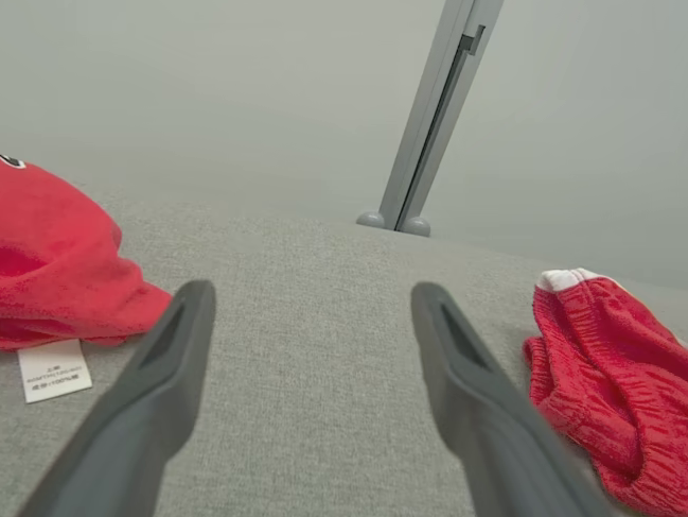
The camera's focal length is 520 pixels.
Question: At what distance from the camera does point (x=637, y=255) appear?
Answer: 793 millimeters.

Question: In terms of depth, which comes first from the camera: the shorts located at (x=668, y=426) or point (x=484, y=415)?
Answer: Point (x=484, y=415).

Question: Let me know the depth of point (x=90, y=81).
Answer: 630 millimeters.

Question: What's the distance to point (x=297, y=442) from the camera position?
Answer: 223 millimeters.

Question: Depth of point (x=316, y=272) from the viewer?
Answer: 344 millimeters.

